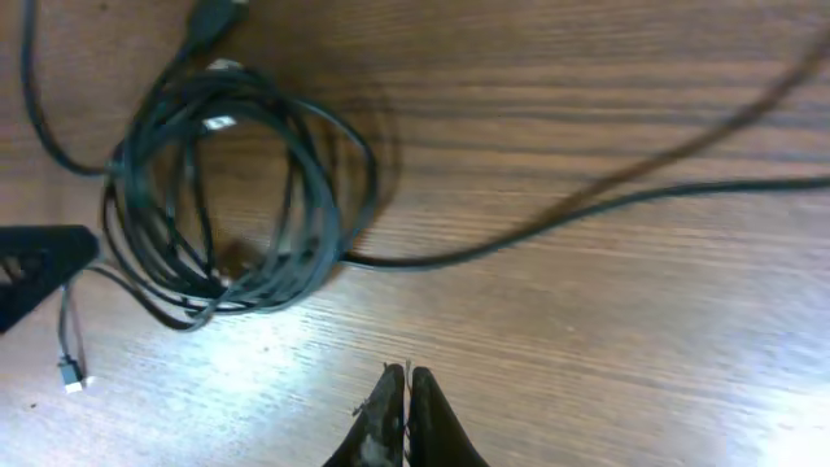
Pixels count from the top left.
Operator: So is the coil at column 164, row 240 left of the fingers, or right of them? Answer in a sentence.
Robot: The side of the gripper that the coil at column 164, row 240 is on is the left.
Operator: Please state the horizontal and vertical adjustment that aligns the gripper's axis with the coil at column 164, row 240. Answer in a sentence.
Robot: In the tool frame, pointing the fingers straight at the coil at column 164, row 240 calls for a shift of 0.129 meters left and 0.023 meters down.
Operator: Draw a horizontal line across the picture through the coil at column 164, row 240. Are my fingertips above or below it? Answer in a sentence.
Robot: The fingertips appear below the coil at column 164, row 240 in the picture.
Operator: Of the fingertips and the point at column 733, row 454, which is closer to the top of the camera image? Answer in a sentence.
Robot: The fingertips are closer to the top edge than the point at column 733, row 454.
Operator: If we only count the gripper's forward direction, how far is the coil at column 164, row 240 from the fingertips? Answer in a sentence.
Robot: The approach-axis offset between the TCP and the coil at column 164, row 240 is 0.123 meters.
